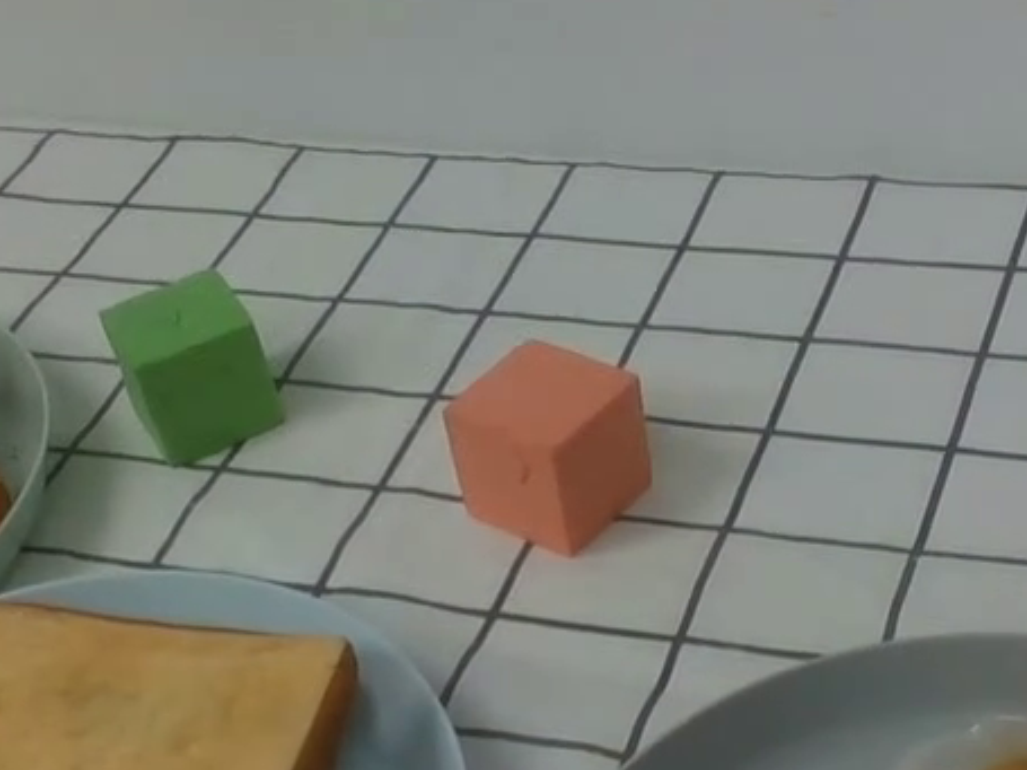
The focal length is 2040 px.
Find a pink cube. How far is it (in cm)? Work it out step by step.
Location: (547, 414)
Edge pixels: (472, 515), (629, 373)
Size in the image = √((629 − 472)² + (515 − 373)²) = 212 px
Real size ≈ 5.6 cm
Depth = focal length × real size / size in the image = 2040 × 5.6 / 212 = 53.9 cm
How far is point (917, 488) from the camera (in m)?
0.512
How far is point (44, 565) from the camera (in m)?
0.544
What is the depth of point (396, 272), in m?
0.627
